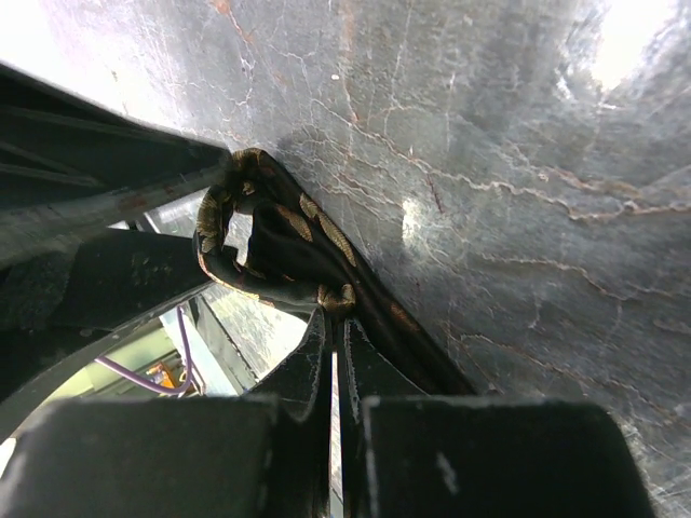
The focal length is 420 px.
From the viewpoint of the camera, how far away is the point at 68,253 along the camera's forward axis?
6.30 inches

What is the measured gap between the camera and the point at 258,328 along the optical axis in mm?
285

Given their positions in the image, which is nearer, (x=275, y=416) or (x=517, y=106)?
(x=275, y=416)

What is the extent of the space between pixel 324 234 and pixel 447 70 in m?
0.07

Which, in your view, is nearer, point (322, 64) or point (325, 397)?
point (325, 397)

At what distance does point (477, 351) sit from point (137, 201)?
0.10 meters

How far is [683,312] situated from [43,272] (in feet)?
0.61

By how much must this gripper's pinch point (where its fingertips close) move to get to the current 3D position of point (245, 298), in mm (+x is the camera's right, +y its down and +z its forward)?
(-63, 5, 131)

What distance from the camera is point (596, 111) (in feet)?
0.20

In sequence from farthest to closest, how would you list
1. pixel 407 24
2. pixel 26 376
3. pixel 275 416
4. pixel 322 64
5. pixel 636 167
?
pixel 26 376
pixel 322 64
pixel 407 24
pixel 636 167
pixel 275 416

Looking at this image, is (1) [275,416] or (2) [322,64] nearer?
(1) [275,416]

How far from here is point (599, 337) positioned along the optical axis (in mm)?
78

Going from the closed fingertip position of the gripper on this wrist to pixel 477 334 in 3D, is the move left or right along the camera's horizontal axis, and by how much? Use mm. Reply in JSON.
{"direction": "right", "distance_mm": 36}

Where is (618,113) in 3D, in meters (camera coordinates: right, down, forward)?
(0.040, -0.021, 0.060)

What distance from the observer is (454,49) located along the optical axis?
0.08 m

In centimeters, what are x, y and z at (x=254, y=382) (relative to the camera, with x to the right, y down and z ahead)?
(-8.1, 11.1, 38.2)

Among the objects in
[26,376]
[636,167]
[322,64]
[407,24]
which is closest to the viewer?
[636,167]

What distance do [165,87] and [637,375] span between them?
238mm

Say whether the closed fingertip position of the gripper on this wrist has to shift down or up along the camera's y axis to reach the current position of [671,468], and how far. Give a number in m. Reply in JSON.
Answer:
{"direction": "down", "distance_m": 0.018}

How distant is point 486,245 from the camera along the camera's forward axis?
0.300 feet

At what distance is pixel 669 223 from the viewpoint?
0.200 feet

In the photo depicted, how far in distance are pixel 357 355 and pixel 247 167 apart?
0.09 metres

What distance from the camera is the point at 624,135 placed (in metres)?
0.06

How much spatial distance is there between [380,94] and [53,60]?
65.1 centimetres

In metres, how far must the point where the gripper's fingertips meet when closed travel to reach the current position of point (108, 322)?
0.08

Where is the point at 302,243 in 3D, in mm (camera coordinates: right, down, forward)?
(-14, -6, 145)

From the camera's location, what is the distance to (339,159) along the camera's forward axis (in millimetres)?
122
